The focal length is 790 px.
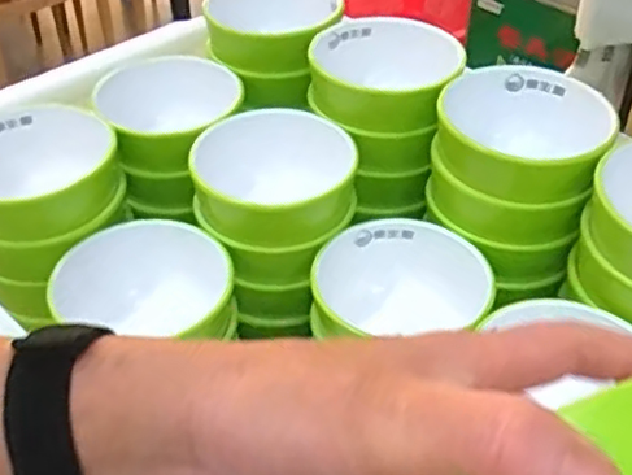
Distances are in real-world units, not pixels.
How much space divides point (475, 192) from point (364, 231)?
7.6 centimetres

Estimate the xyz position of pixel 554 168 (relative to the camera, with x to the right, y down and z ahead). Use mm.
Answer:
(142, -41, 475)

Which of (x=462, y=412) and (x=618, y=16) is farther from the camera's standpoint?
(x=618, y=16)

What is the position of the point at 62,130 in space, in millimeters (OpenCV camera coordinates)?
(-187, -79, 582)

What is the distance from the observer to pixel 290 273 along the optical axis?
1.725 ft

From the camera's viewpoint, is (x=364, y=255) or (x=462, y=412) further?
(x=364, y=255)

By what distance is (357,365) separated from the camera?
0.213m

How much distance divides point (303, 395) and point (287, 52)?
1.401 feet

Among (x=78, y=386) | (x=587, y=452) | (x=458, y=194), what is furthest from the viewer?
(x=458, y=194)

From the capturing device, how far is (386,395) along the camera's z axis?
202mm

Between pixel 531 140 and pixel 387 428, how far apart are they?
0.390 meters

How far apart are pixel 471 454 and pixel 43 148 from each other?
0.475 metres

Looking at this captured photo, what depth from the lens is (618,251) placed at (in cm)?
45.3

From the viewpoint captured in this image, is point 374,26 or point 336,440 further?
point 374,26

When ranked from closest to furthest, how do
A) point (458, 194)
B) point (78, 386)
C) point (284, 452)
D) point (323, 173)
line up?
point (284, 452) → point (78, 386) → point (458, 194) → point (323, 173)

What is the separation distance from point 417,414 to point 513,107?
0.390m

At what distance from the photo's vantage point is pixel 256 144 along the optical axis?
551 mm

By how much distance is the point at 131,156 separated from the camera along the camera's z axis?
1.811 feet

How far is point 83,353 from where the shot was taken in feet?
0.783

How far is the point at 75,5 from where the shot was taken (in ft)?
8.550

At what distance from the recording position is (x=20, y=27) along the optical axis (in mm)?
2627

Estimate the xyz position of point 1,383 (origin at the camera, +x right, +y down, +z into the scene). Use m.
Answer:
(-0.095, 0.044, 0.240)

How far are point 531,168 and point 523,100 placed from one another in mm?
83
